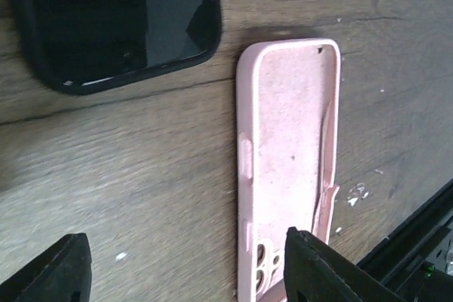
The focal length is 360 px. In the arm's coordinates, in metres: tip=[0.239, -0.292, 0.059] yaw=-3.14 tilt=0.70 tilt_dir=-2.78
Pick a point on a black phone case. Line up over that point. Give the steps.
Black phone case: at (25, 25)
Spot straight below the gripper: (102, 194)
Error right in the picture ≈ -0.025 m
Error up in the picture ≈ 0.060 m
Picture right, in the arm's axes = (cos(yaw), sin(yaw)) = (cos(-3.14), sin(-3.14)) = (-1.000, -0.002)
Picture up, in the arm's axes = (-sin(yaw), cos(yaw)) = (0.002, -1.000)
Move = error right * picture right + error up * picture up = -0.025 * (-1.000, -0.002) + 0.060 * (0.002, -1.000) = (0.025, -0.060) m
Goal = tip + move = (0.239, -0.292) + (0.025, -0.060) = (0.264, -0.352) m
Distance to move = sqrt(0.025^2 + (-0.060)^2) = 0.065 m
Lined up to begin with (within 0.02 m)? 0.065 >= 0.02, so no
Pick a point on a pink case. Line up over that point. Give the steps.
Pink case: at (287, 80)
Spot straight below the gripper: (102, 194)
Error right in the picture ≈ 0.105 m
Error up in the picture ≈ 0.037 m
Picture right, in the arm's axes = (cos(yaw), sin(yaw)) = (cos(-3.14), sin(-3.14)) = (-1.000, -0.002)
Picture up, in the arm's axes = (-sin(yaw), cos(yaw)) = (0.002, -1.000)
Move = error right * picture right + error up * picture up = 0.105 * (-1.000, -0.002) + 0.037 * (0.002, -1.000) = (-0.105, -0.037) m
Goal = tip + move = (0.239, -0.292) + (-0.105, -0.037) = (0.134, -0.329) m
Distance to move = sqrt((-0.105)^2 + (-0.037)^2) = 0.111 m
Lined up to begin with (within 0.02 m)? 0.111 >= 0.02, so no
